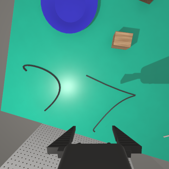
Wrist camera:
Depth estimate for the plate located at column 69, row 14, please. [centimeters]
31.7 cm
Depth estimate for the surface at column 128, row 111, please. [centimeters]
35.4 cm
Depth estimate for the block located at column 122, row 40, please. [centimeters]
26.8 cm
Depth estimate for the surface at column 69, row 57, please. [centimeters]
34.6 cm
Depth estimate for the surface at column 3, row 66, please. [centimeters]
122.2 cm
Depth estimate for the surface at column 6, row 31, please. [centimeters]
114.2 cm
